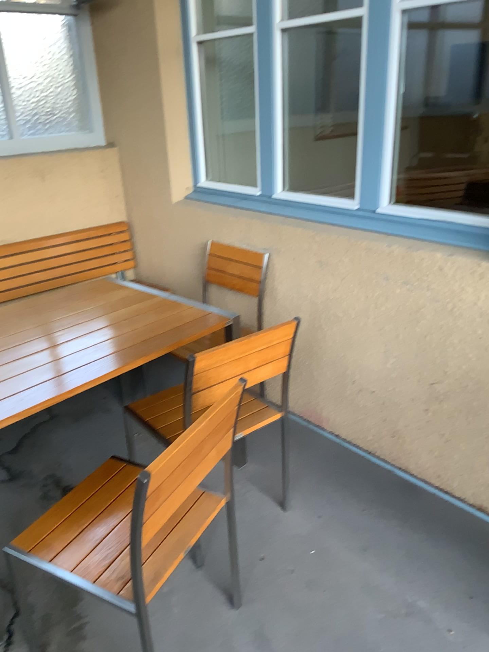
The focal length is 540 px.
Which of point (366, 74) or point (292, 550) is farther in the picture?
point (366, 74)

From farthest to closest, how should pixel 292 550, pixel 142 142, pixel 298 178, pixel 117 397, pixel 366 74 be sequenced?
pixel 298 178
pixel 142 142
pixel 117 397
pixel 366 74
pixel 292 550

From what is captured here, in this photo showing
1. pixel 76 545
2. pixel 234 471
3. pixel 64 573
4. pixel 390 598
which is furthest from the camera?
pixel 234 471

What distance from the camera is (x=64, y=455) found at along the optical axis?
8.46 feet

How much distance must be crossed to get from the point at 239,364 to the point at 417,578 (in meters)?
0.98

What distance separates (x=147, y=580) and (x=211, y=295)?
1.79 metres

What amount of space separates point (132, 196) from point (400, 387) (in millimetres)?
2069

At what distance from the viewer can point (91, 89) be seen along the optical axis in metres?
3.32

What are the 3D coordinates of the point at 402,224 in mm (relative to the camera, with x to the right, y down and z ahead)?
(632, -377, 2145)

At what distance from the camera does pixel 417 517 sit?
83.3 inches

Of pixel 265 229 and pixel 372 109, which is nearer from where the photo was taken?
pixel 372 109

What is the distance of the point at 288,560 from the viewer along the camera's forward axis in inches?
76.5

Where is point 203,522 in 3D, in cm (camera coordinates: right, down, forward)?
(-12, 60, 159)

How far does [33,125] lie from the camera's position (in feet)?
10.4

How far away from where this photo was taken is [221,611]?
1.76 meters

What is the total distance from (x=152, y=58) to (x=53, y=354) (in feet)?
6.00

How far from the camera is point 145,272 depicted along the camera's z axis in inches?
140

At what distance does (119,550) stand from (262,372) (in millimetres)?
693

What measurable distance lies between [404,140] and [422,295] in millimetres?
3262

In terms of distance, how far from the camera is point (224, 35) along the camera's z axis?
10.1ft

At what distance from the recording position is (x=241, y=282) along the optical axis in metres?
2.72

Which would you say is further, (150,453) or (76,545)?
(150,453)

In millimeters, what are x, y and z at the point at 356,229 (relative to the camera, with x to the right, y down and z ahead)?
(475, -376, 2264)
